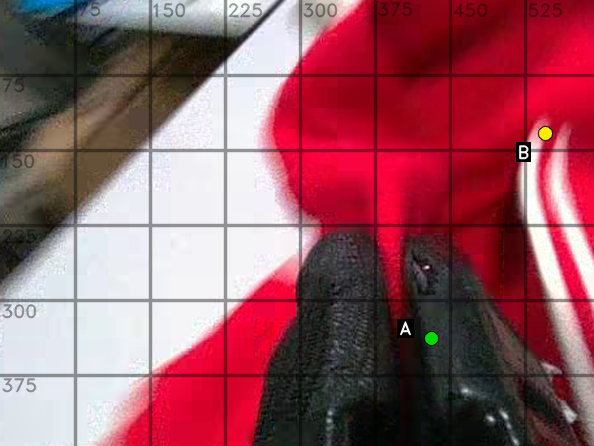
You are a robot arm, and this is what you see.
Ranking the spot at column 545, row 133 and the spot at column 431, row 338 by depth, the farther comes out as the spot at column 545, row 133.
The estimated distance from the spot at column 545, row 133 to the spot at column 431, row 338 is 6 cm.
